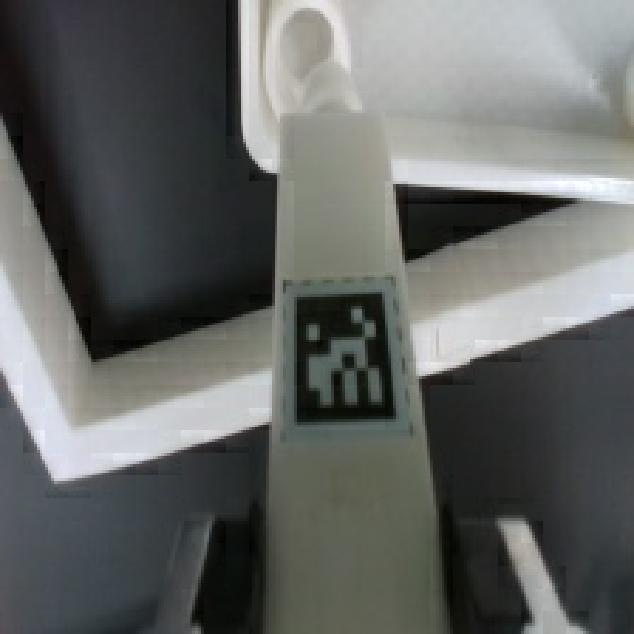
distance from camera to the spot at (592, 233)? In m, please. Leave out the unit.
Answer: 0.22
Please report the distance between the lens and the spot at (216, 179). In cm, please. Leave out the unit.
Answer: 22
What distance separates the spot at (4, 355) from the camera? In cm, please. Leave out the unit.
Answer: 21
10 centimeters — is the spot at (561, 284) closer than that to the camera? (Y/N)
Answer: N
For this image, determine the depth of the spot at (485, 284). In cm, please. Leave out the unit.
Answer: 22
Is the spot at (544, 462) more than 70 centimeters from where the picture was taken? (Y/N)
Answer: N
